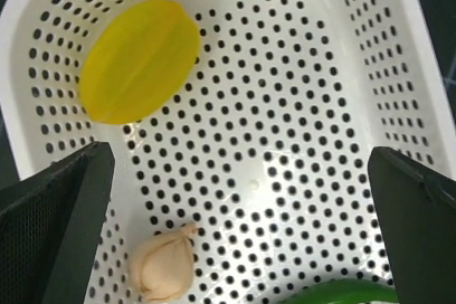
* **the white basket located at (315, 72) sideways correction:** 5.2 cm right
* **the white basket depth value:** 32.2 cm
